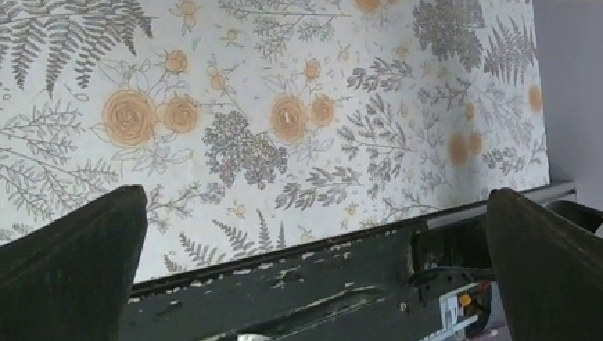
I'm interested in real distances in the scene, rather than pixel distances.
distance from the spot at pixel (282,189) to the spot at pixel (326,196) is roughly 5.3 centimetres
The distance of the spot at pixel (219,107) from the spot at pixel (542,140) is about 54.9 centimetres.
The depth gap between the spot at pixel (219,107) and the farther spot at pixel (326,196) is 7.6 centimetres.
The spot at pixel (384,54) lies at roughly 60.6 centimetres from the camera.
